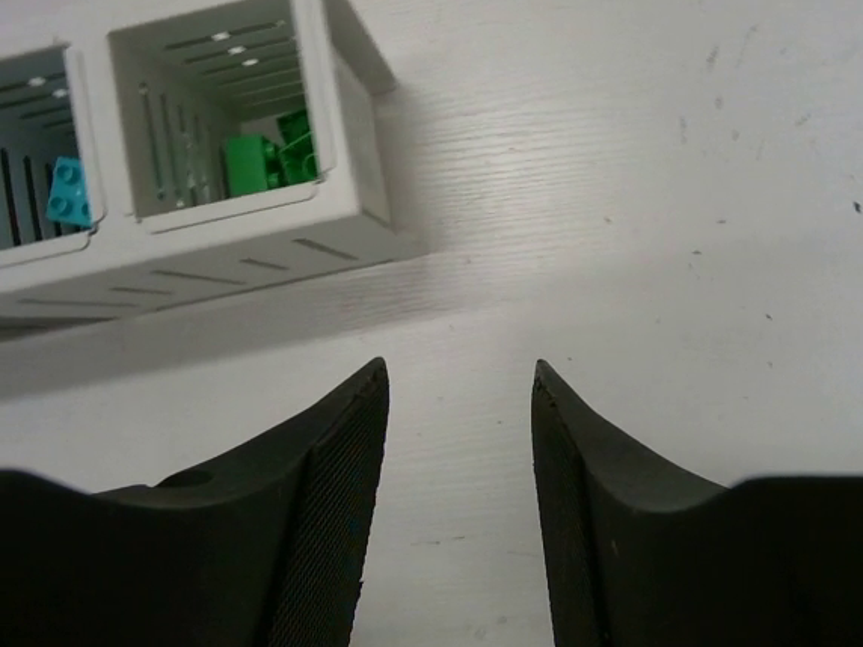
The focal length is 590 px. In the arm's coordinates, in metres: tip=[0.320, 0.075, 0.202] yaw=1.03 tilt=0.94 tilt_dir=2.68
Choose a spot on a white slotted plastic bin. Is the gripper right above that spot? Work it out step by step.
White slotted plastic bin: pixel (169, 47)
Spot straight below the gripper: (511, 352)
Offset right in the picture ≈ -0.133 m
Offset up in the picture ≈ 0.128 m
Picture right, in the arm's axes = (cos(yaw), sin(yaw)) = (cos(1.03), sin(1.03)) = (0.515, 0.857)
Picture up, in the arm's axes = (-sin(yaw), cos(yaw)) = (-0.857, 0.515)
Move = offset right × picture right + offset up × picture up = -0.133 × (0.515, 0.857) + 0.128 × (-0.857, 0.515) = (-0.178, -0.048) m
Target = tip + move = (0.320, 0.075) + (-0.178, -0.048) = (0.142, 0.027) m
Distance to move = √((-0.178)² + (-0.048)²) = 0.184 m
Lined up (within 0.02 m)? 0.184 ≥ 0.02, so no
